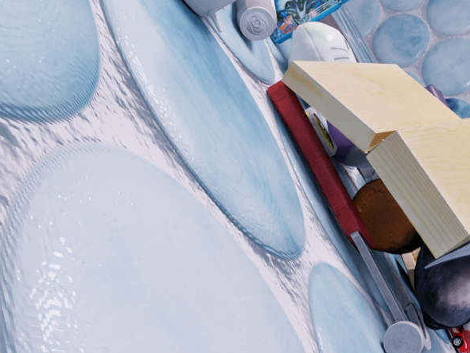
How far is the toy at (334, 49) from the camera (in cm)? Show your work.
Edges: (309, 22), (360, 167)
Real size: about 20.1 cm
Size in pixels = sqrt((360 - 309)^2 + (167 - 22)^2) = 154 px
Focal length: about 730 px
Depth = focal length * real size / size in pixels = 730 * 20.1 / 154 = 95.3 cm
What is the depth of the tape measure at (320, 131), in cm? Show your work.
Edges: (309, 107), (335, 154)
Real size: about 6.4 cm
Size in pixels = sqrt((335 - 309)^2 + (154 - 107)^2) = 54 px
Depth = focal length * real size / size in pixels = 730 * 6.4 / 54 = 86.5 cm
